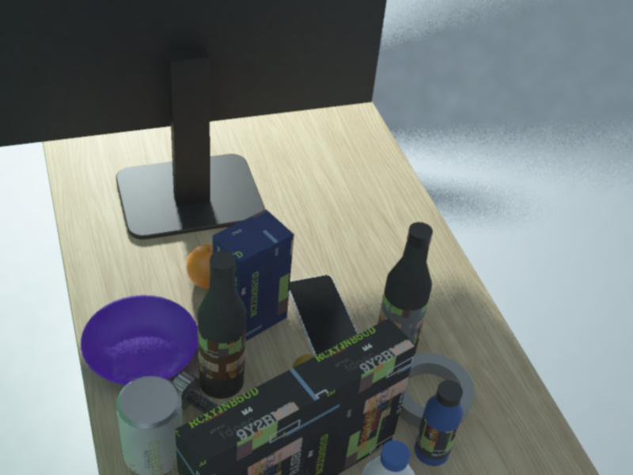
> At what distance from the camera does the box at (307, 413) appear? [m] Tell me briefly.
Its depth is about 0.94 m.
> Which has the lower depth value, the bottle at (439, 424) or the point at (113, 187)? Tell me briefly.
The bottle at (439, 424) is in front.
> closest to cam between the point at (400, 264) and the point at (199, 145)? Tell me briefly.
The point at (400, 264) is the nearer one.
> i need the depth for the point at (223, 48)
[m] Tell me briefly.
The depth is 1.26 m.
